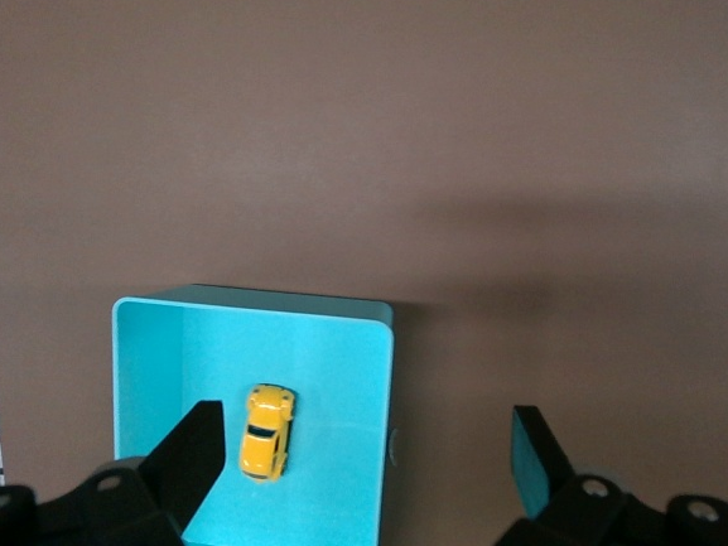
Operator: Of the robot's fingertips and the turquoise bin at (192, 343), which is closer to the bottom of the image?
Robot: the robot's fingertips
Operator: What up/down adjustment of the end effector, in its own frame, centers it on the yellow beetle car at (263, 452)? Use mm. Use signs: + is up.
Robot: -175
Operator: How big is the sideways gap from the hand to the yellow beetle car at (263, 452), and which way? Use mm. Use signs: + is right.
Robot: -131
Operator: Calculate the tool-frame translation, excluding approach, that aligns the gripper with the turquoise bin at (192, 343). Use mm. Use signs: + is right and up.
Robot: -216, -73
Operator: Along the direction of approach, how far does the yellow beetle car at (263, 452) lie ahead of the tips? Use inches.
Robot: 12.6
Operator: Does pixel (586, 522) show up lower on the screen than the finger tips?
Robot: yes
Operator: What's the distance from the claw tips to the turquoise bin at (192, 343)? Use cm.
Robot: 42.5
